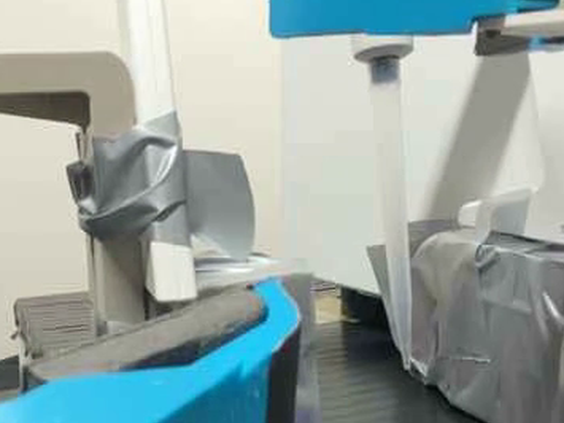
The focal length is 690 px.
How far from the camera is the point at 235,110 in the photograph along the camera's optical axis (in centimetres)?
120.7

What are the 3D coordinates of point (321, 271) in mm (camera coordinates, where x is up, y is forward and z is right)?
(-58, 689, 38)

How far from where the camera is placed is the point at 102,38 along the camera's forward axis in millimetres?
1098

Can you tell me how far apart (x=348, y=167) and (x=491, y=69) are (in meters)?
0.16

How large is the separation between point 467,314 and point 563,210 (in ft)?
0.29

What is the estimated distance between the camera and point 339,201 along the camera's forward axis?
2.183 feet

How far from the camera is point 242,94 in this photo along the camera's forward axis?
47.64 inches

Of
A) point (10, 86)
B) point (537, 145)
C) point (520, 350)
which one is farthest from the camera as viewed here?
point (537, 145)

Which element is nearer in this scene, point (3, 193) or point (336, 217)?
point (336, 217)

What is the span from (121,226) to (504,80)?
1.068ft

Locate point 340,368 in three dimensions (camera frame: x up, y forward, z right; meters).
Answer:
(-0.127, 0.572, 0.046)

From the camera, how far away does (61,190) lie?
1.10 m

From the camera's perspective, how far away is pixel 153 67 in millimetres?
340

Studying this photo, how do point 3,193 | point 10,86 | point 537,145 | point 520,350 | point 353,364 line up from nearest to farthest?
point 10,86, point 520,350, point 537,145, point 353,364, point 3,193

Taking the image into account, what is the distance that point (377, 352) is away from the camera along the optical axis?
0.61 metres

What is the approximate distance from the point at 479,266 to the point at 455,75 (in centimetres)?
17.1

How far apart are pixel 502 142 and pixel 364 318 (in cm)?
24.0

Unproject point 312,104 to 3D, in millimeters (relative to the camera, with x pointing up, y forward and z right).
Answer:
(106, 689, 29)

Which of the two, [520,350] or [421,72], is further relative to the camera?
[421,72]

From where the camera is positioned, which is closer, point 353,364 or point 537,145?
point 537,145

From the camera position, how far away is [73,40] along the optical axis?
1.08 metres

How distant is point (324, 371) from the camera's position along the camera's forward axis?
56.3cm

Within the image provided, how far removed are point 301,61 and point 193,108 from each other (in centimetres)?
50.9
